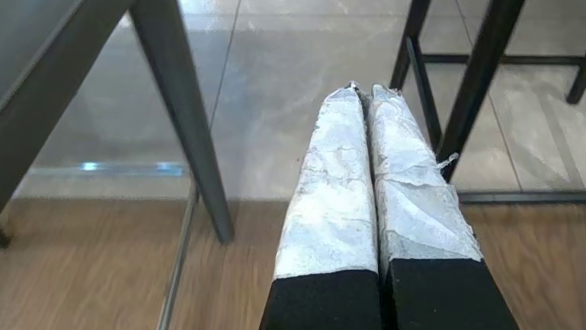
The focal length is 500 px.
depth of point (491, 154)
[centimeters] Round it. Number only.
94
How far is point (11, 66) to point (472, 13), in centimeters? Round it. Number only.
122
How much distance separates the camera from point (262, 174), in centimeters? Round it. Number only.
94
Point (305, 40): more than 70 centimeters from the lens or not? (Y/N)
Y
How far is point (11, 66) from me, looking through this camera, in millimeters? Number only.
274
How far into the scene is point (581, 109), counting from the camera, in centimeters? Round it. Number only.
101
